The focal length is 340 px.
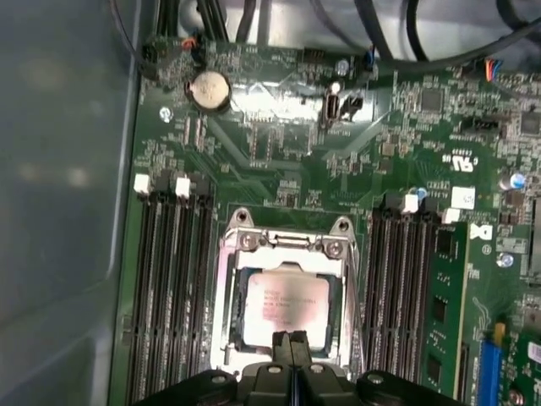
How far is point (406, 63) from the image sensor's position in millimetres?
176

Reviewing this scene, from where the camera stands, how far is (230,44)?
186mm

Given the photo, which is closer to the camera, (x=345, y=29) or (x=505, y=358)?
(x=505, y=358)

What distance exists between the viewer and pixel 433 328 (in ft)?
0.566

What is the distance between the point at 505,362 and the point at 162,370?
7.08 inches

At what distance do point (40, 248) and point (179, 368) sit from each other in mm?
101

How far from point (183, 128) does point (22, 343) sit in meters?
0.121

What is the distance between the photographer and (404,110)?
0.615 ft

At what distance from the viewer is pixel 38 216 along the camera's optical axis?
11.5cm

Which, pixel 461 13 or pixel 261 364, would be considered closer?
pixel 261 364

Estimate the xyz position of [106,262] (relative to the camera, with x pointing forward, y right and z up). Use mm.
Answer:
(170, -83, -28)

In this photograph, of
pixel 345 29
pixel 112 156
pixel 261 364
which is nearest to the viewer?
pixel 261 364

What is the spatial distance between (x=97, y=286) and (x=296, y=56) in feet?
0.524

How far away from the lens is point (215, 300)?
0.595ft

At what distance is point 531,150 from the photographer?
0.618ft

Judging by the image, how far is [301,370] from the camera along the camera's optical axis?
11.0 centimetres

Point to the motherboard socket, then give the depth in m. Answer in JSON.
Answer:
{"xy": [282, 240], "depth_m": 0.179}

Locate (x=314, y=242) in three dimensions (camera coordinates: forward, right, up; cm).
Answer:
(18.0, 2.4, -1.9)
